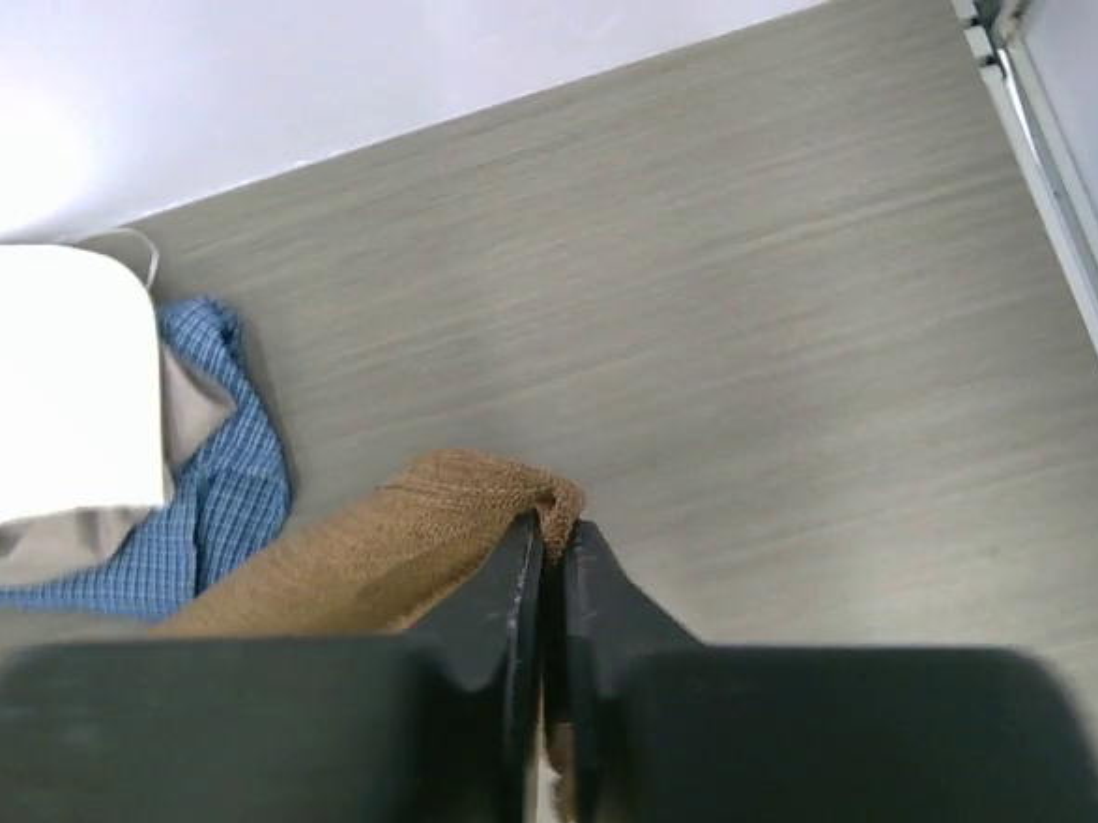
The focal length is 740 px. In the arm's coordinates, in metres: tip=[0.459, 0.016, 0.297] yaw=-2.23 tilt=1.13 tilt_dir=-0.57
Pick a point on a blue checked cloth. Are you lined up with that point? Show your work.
Blue checked cloth: pixel (232, 500)
Going straight down, the gripper lands at: (648, 597)
Error right in the picture: about -0.245 m
Error up in the picture: about 0.055 m
Picture right, in the arm's axes = (cos(yaw), sin(yaw)) = (cos(-2.23), sin(-2.23)) = (-0.612, -0.790)
Picture up, in the arm's axes = (-sin(yaw), cos(yaw)) = (0.790, -0.612)
Move = error right * picture right + error up * picture up = -0.245 * (-0.612, -0.790) + 0.055 * (0.790, -0.612) = (0.193, 0.160) m
Goal = tip + move = (0.459, 0.016) + (0.193, 0.160) = (0.652, 0.176) m
Length of the move = sqrt(0.193^2 + 0.160^2) = 0.251 m
Lined up (within 0.02 m)? 0.251 >= 0.02, so no
